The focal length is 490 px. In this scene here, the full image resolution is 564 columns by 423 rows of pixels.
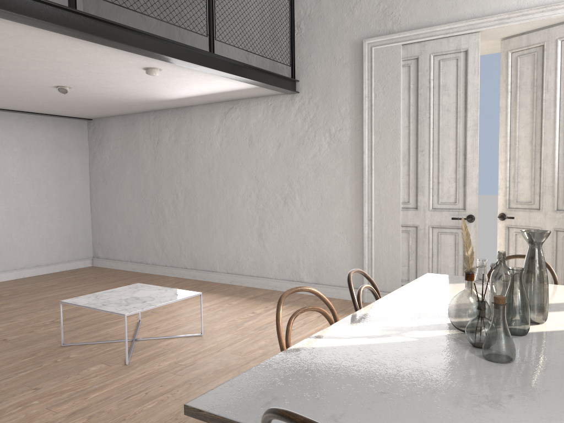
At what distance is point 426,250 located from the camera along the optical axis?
17.0 feet

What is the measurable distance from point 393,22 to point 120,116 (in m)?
4.53

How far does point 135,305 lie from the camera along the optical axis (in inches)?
156

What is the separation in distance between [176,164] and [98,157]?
179 centimetres

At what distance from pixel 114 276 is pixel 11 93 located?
2930mm

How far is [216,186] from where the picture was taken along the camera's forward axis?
22.0 ft

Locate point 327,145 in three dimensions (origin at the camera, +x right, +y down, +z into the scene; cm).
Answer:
(54, -82, 573)

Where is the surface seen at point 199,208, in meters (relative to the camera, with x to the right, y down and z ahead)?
(-1.17, -0.10, 6.92)

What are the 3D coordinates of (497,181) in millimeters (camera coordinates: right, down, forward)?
(19057, -3025, 43165)

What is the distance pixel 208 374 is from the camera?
11.5ft

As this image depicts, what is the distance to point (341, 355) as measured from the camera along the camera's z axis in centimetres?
168

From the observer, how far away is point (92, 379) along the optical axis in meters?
3.46

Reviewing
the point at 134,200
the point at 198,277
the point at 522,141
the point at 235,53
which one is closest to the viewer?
the point at 522,141

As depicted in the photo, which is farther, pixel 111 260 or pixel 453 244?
pixel 111 260

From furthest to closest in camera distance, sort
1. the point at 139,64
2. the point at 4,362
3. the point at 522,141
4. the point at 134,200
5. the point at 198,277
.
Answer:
1. the point at 134,200
2. the point at 198,277
3. the point at 522,141
4. the point at 139,64
5. the point at 4,362

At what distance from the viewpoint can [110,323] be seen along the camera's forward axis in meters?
4.85

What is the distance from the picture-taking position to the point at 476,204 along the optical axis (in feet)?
16.0

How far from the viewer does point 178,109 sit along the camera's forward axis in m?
7.02

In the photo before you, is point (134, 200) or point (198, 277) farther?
point (134, 200)

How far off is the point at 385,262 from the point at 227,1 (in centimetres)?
394

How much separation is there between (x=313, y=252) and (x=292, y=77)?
2110 mm

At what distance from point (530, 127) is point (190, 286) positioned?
4.47 meters
